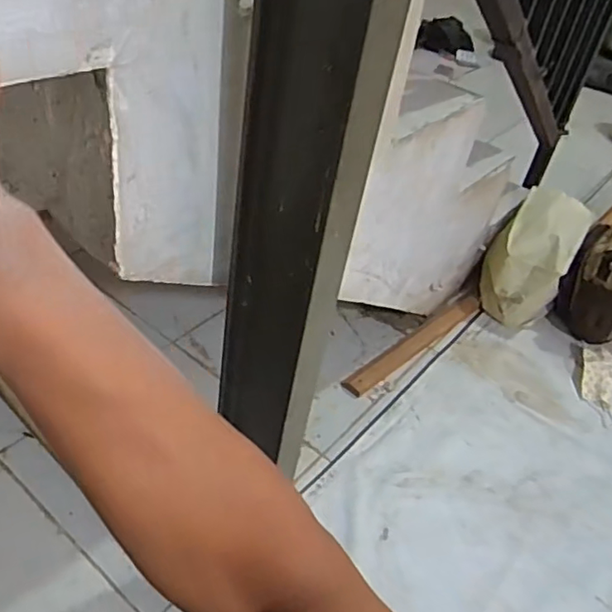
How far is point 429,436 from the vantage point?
113.7 centimetres

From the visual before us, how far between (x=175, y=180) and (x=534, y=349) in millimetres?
1086

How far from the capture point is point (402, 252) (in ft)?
3.353

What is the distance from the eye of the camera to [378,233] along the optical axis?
2.931 ft

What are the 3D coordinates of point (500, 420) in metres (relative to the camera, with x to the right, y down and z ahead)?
(0.372, 0.220, 1.179)

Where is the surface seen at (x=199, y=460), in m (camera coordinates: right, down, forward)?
(-0.049, 0.071, 0.270)

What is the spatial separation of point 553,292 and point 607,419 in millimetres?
310

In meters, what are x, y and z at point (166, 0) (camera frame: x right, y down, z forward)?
(-0.092, -0.202, 0.388)

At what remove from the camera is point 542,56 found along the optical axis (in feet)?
3.484

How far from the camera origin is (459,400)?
1200 mm

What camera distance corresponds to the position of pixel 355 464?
1.080 m

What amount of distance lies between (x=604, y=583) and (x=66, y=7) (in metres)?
1.065

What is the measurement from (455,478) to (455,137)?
1.928 feet

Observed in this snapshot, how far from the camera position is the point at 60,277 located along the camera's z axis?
234mm

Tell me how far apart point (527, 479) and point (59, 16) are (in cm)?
104.0

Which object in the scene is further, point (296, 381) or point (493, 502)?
point (493, 502)

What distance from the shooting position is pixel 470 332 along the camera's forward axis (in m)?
1.445

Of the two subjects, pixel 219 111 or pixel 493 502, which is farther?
pixel 493 502

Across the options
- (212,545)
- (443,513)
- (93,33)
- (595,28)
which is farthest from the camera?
(595,28)

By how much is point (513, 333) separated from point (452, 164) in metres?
0.559

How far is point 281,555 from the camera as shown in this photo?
284 mm

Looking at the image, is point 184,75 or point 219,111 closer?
point 184,75

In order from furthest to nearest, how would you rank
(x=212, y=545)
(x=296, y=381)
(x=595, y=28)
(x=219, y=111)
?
(x=595, y=28)
(x=296, y=381)
(x=219, y=111)
(x=212, y=545)
